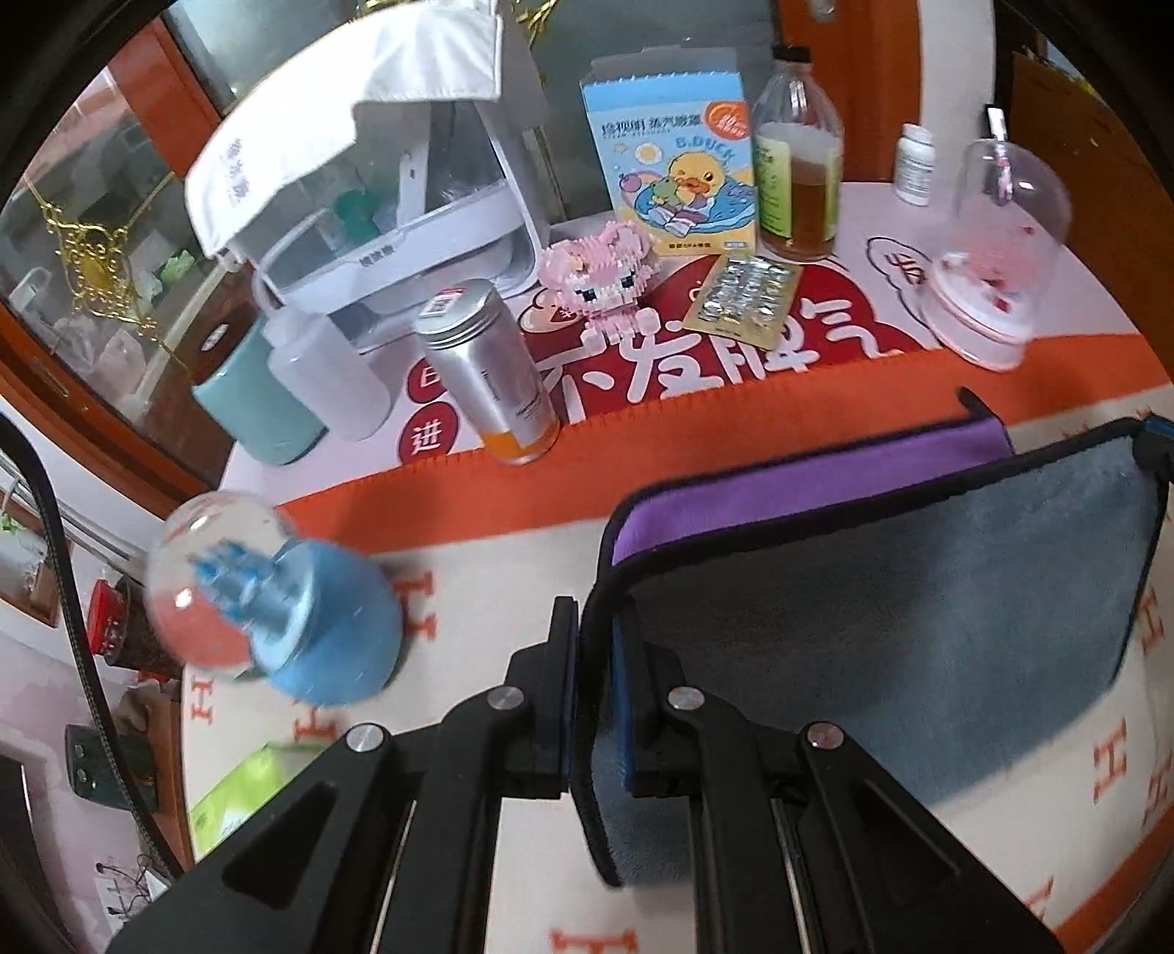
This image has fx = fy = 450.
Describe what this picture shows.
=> A black gripper is at a cloth on a cluttered table that holds bottles, a silver can, a box with a cartoon duck, a pink block figure and clear domes.
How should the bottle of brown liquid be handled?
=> Grip it firmly around the body and keep it upright so it doesn't tip or spill.
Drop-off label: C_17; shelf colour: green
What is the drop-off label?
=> C_17
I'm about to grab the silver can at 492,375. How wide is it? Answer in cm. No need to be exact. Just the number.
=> 5
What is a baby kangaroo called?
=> A joey
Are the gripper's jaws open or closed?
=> They are nearly closed, pinching the edge of the cloth.
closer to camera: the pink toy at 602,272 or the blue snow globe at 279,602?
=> blue snow globe
